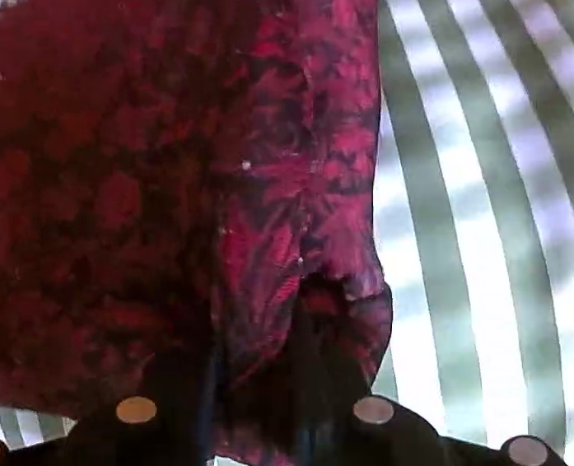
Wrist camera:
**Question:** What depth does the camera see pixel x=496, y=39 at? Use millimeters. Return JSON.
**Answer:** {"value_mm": 206}

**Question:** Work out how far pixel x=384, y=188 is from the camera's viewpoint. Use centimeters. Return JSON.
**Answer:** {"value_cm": 19.6}

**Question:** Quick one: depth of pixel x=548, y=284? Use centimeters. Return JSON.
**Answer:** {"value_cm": 17.0}

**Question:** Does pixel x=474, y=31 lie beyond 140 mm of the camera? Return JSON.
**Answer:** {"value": true}

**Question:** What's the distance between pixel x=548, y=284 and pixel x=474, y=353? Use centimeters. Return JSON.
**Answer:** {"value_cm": 3.8}

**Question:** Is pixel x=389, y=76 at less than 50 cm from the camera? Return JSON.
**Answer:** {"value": true}

